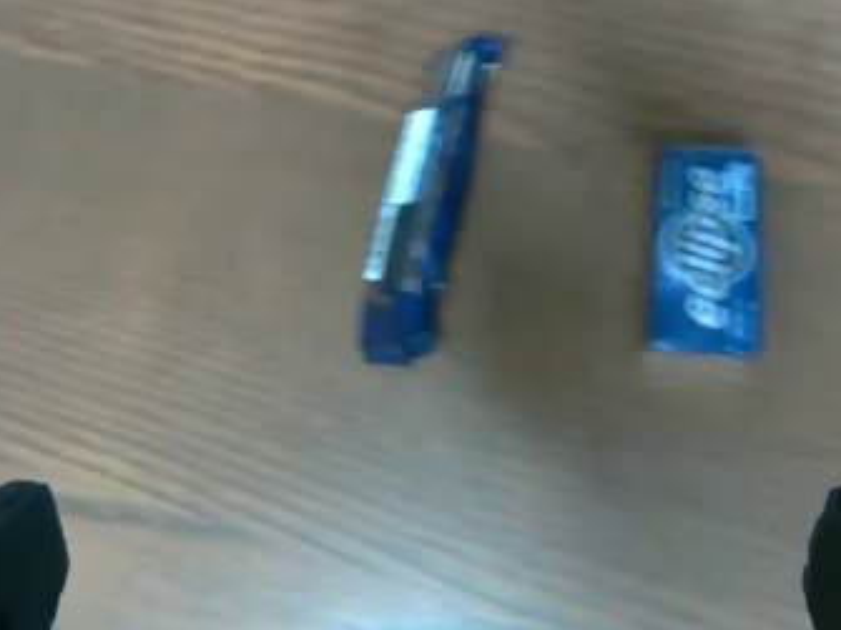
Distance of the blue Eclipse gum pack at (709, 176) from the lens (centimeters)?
It's 31.3cm away.
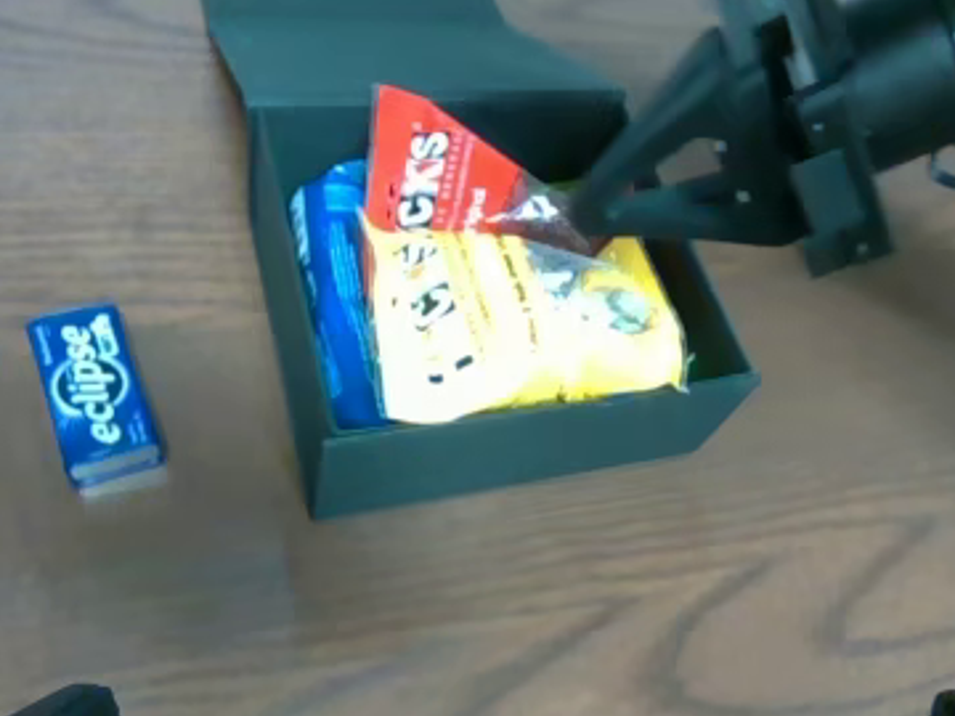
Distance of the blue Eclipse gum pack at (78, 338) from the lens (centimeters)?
It's 38.2cm away.
